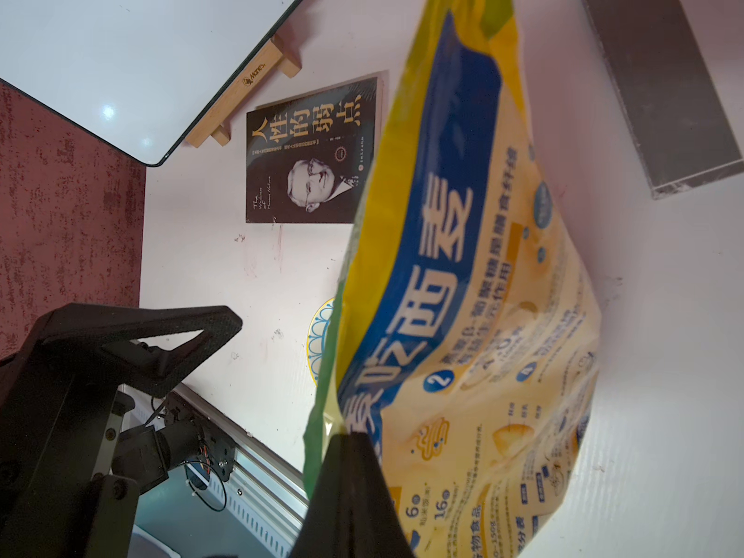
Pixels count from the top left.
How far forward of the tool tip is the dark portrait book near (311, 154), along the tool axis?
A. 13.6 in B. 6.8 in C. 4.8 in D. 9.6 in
A

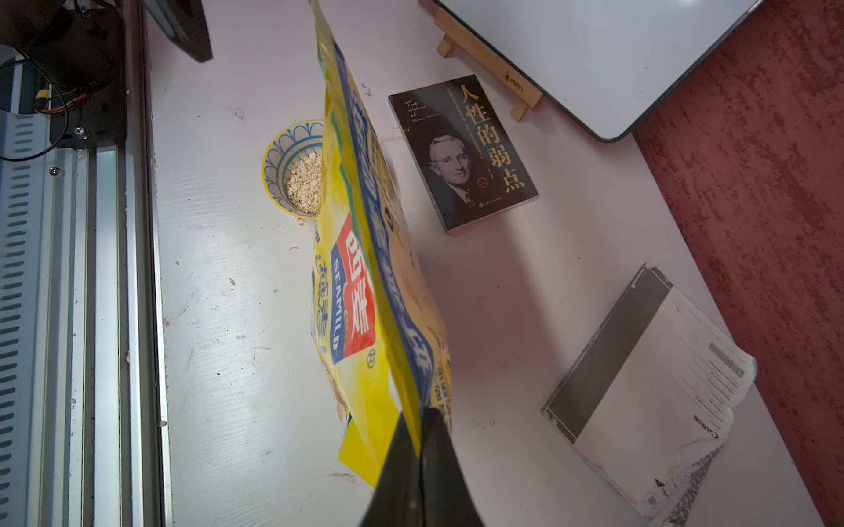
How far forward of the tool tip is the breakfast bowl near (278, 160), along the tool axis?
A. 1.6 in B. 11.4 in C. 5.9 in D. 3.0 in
B

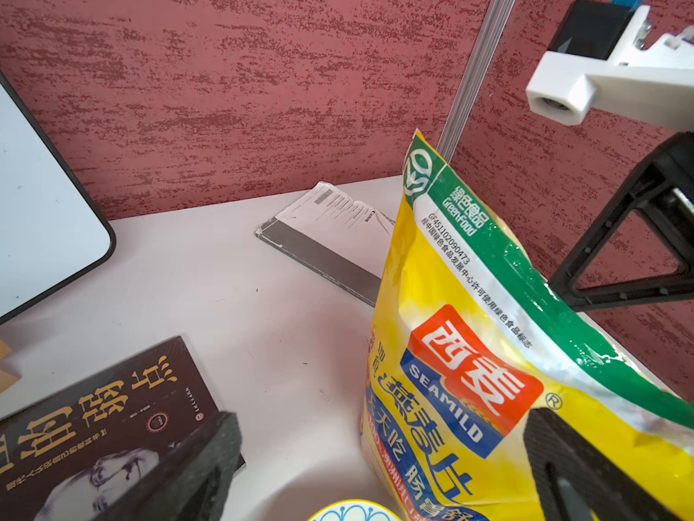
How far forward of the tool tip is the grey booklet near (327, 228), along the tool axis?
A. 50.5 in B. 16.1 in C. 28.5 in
B

